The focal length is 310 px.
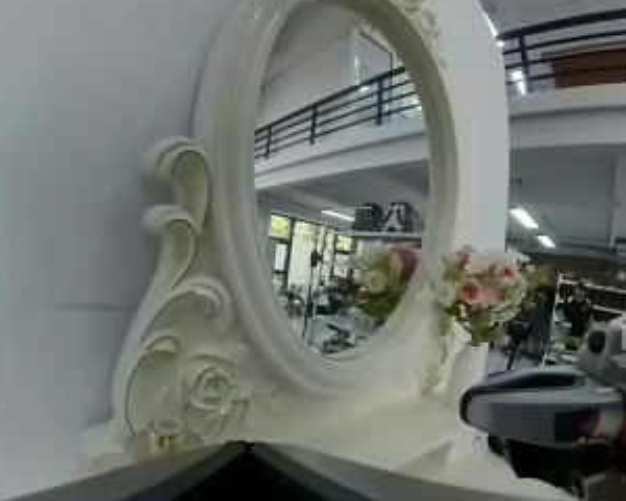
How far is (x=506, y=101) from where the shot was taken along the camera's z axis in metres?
1.160

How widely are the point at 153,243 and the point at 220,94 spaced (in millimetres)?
161

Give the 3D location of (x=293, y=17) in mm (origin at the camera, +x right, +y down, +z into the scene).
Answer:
(-13, -301, 372)

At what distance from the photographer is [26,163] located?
0.209 m

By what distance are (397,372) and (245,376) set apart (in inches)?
12.28

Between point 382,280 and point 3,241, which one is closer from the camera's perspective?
point 3,241

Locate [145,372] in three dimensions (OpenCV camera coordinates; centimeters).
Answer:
(-15.0, 10.9, 24.2)

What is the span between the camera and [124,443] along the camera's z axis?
0.731ft

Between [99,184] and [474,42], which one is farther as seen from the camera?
[474,42]

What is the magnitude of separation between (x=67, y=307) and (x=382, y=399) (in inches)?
20.03

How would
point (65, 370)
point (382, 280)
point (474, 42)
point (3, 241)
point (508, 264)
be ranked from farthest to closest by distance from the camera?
point (474, 42), point (382, 280), point (508, 264), point (65, 370), point (3, 241)

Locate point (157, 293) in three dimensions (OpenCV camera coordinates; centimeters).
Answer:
(-14.0, 3.7, 26.0)

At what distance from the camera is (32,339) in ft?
0.695

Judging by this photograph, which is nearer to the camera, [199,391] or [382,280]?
[199,391]

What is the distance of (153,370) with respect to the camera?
249 millimetres

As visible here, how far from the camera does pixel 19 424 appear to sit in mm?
194

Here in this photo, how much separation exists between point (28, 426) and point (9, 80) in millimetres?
341

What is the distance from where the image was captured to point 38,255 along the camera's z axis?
0.718 feet

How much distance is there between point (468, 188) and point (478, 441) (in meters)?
0.507

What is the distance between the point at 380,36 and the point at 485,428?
0.600 meters

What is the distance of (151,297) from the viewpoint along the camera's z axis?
0.855 feet

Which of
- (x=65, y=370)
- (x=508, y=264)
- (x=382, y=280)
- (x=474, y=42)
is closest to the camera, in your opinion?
(x=65, y=370)

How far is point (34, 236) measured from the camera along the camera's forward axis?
0.216 m
